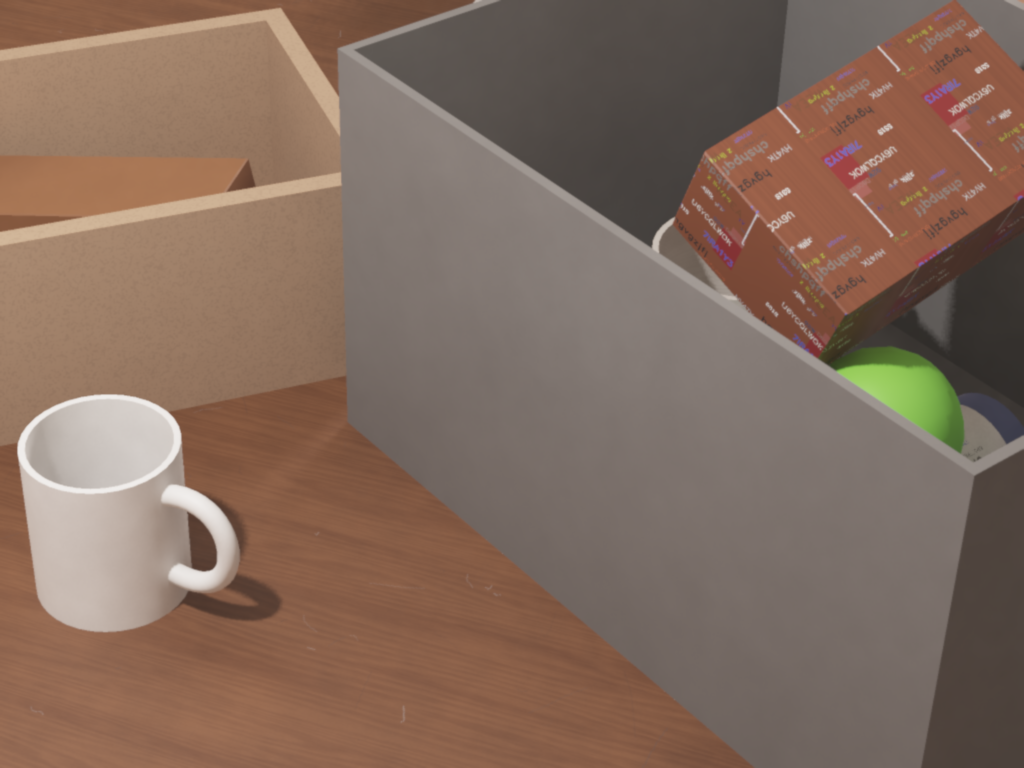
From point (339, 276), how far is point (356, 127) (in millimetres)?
131

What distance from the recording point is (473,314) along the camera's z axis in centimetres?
104.4

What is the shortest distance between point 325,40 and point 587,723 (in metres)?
0.67

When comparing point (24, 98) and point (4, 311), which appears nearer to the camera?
point (4, 311)

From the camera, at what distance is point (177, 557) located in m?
1.05

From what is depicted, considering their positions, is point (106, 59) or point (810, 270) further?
point (106, 59)

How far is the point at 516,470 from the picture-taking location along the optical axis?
3.491 ft

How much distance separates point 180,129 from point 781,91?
13.72 inches

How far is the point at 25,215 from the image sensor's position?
1199 mm

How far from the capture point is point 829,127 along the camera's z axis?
3.311 ft

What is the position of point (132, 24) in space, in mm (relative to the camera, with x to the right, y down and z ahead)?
(-260, -246, 1544)

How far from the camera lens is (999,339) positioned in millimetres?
1201

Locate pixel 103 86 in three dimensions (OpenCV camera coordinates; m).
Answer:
(-0.232, -0.169, 1.280)

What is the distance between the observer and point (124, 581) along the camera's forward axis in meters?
1.04

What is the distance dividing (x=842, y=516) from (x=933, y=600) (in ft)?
0.17

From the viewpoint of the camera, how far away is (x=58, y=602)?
105.0 centimetres

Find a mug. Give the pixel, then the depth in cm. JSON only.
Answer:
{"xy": [118, 530], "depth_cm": 101.8}

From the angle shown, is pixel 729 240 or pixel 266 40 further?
pixel 266 40
